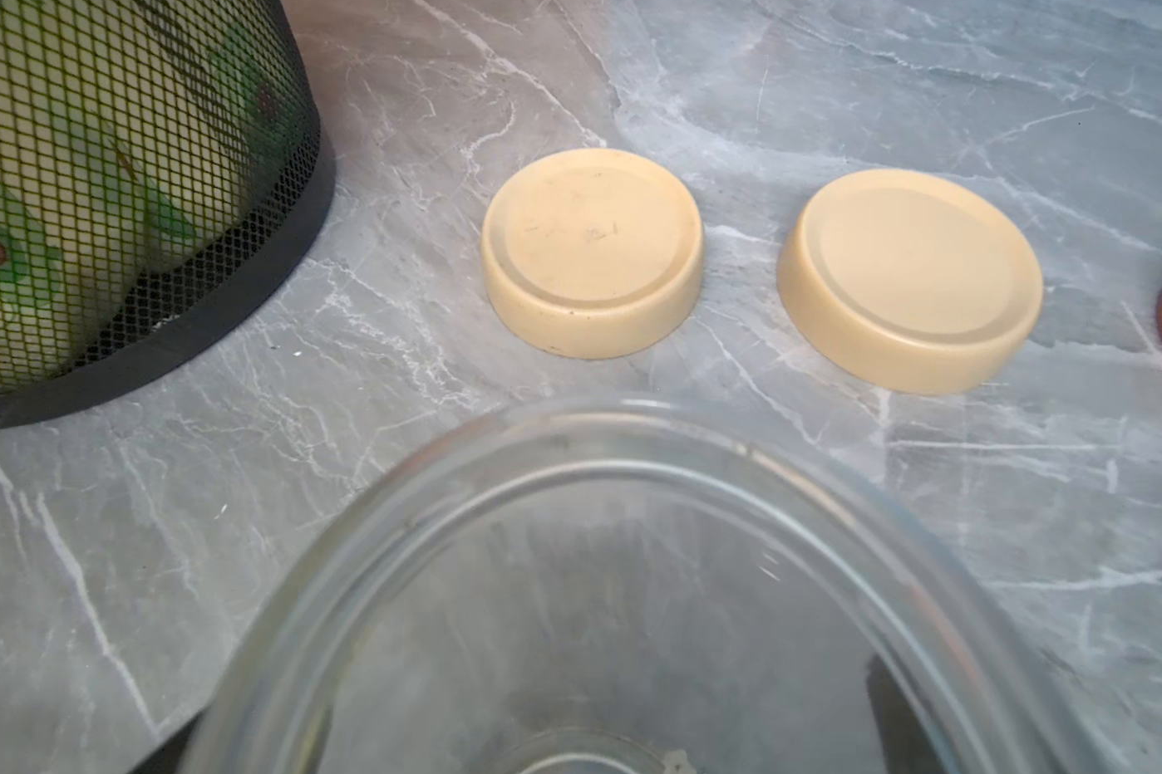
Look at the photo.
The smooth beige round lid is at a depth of 0.200 m.
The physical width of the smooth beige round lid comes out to 0.078 m.
